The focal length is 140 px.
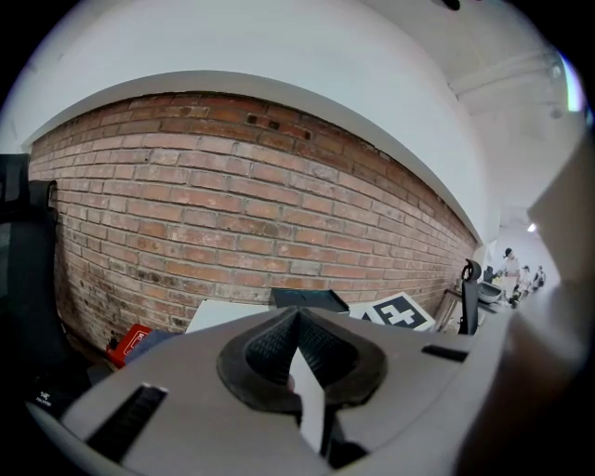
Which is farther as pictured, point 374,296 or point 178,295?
point 374,296

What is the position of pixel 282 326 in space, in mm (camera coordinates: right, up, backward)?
(-10, -58, -83)

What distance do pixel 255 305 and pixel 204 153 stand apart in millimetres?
546

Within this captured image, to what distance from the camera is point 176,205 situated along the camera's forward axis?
358 millimetres

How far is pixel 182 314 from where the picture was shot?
0.41m

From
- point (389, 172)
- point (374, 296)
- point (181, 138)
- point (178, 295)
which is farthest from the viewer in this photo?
point (374, 296)

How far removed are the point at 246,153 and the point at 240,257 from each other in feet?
1.10

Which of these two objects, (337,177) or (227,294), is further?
(337,177)

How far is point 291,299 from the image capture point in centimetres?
44.0

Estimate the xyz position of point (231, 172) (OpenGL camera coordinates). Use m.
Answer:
(-0.209, 0.206, -0.391)

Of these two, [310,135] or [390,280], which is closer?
[310,135]

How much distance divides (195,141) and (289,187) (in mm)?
351

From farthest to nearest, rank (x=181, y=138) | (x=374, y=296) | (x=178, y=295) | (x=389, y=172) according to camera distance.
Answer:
1. (x=374, y=296)
2. (x=389, y=172)
3. (x=178, y=295)
4. (x=181, y=138)

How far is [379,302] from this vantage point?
157mm

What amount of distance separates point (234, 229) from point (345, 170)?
450 mm

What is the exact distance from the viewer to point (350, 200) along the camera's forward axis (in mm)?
516

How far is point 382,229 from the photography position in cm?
58.5

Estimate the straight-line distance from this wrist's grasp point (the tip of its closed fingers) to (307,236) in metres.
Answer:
0.39

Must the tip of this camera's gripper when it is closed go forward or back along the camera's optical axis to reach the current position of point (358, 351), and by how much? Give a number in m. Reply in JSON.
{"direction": "back", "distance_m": 0.060}

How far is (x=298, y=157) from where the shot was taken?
1.436 ft

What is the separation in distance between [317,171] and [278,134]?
185 mm

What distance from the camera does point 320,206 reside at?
487 mm

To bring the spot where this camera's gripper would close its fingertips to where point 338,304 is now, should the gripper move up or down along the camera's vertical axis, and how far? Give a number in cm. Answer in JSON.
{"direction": "down", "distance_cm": 18.2}

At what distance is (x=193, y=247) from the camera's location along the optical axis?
39.3cm

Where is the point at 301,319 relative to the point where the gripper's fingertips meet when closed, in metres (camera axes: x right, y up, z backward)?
(-0.005, -0.008, 0.013)

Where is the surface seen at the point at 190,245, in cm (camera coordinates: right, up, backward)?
(-34.9, -2.5, -39.0)

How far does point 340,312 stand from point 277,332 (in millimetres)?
406
